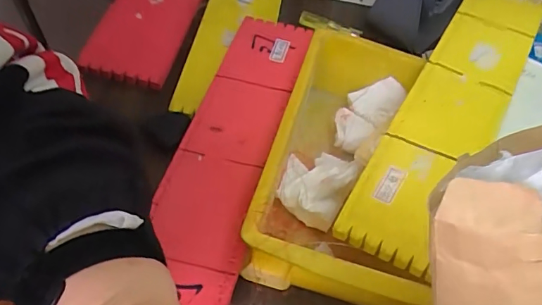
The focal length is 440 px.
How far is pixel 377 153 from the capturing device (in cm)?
35.2

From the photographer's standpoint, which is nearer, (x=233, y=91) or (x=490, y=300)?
(x=490, y=300)

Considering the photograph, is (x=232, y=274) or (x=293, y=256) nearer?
(x=293, y=256)

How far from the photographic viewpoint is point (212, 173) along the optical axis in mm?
374

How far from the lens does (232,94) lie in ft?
1.405

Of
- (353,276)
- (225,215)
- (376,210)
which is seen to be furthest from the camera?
(225,215)

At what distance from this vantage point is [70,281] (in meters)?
0.228

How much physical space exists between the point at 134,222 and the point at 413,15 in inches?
19.98

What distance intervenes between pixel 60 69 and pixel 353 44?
25.1 centimetres

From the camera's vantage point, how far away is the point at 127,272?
24.0 centimetres

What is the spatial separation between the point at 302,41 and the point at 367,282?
0.297 metres

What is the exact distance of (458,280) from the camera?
0.192m

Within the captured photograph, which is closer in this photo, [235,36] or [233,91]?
[233,91]

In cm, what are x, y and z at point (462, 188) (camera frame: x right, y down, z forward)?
(7.7, 1.4, 17.2)

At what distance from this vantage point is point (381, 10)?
0.611m

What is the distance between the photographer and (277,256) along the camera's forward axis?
0.288 metres

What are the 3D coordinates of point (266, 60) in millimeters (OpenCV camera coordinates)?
(-4, -94, 457)

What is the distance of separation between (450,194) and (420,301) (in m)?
0.133

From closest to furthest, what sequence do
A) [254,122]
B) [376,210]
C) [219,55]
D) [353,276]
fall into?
[353,276] → [376,210] → [254,122] → [219,55]

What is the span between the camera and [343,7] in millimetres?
605

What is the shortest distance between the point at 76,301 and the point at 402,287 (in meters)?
0.190

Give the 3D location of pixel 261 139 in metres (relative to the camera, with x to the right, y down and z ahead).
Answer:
(-0.008, -0.012, 0.392)

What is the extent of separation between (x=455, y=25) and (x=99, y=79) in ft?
1.185
